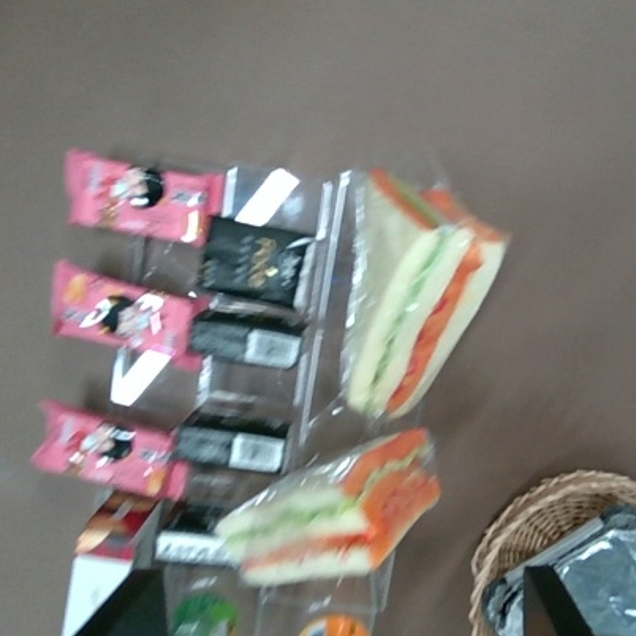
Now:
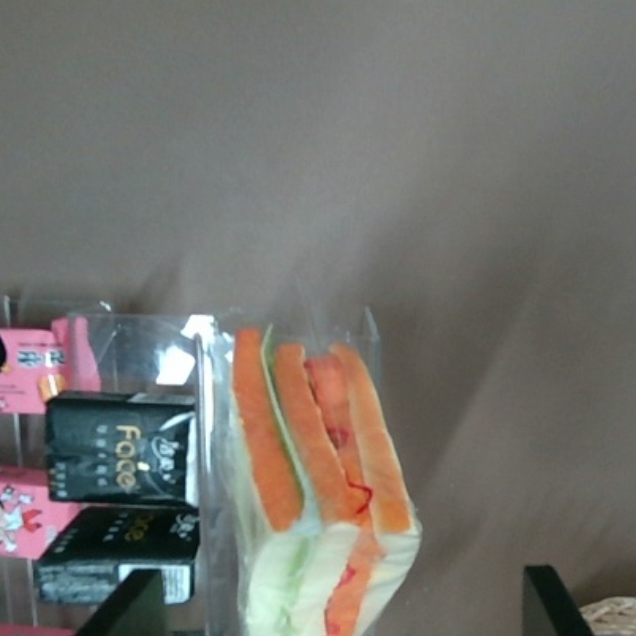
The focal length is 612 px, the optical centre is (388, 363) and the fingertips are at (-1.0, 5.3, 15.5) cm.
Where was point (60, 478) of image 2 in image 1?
[209, 271]
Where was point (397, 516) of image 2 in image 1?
[496, 237]
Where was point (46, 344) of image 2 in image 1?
[197, 187]
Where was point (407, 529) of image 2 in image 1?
[502, 242]
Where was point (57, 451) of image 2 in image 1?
[211, 251]
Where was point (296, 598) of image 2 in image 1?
[413, 302]
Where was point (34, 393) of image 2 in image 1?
[179, 223]
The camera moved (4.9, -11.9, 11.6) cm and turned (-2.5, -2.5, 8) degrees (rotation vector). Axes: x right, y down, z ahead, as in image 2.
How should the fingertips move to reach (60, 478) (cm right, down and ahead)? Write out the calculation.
In image 1: (209, 271)
Lens distortion: small
Without the rotation = (209, 271) rotated by (2.5, 2.5, -8) degrees = (224, 269)
Shift in y = 269 - 478 = -209 px
Pixels from centre = 269 - 363 = -94 px
Depth = (focal length * move down - pixels from centre * move ahead) / shift = (612 * (-11.9) - (-94) * 11.6) / (-209) = (-7282.8 - (-1090.4)) / (-209) = -6192.4 / (-209) = 29.6 cm
Right of the camera ~ -16.0 cm
Down from the camera ~ 5.7 cm
From the fingertips = (right, down, depth) - fingertips = (-16.0, 5.7, 29.6) - (-1.0, 5.3, 15.5) = (-15.0, 0.4, 14.1) cm
Between the fingers? no
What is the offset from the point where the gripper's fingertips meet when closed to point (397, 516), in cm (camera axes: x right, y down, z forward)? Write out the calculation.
In image 1: (496, 237)
Lens distortion: small
Without the rotation = (496, 237) rotated by (2.5, 2.5, -8) degrees = (504, 192)
Shift in y = 192 - 516 = -324 px
Pixels from centre = 192 - 363 = -171 px
Depth = (focal length * move down - pixels from centre * move ahead) / shift = (612 * (-11.9) - (-171) * 11.6) / (-324) = (-7282.8 - (-1983.6)) / (-324) = -5299.2 / (-324) = 16.4 cm
Right of the camera = (x - centre x) * depth / focal length = (397 - 388) * 16.4 / 612 = 0.2 cm
Down from the camera = (y - centre y) * depth / focal length = (516 - 363) * 16.4 / 612 = 4.1 cm
From the fingertips = (right, down, depth) - fingertips = (0.2, 4.1, 16.4) - (-1.0, 5.3, 15.5) = (1.2, -1.2, 0.9) cm
Between the fingers? maybe
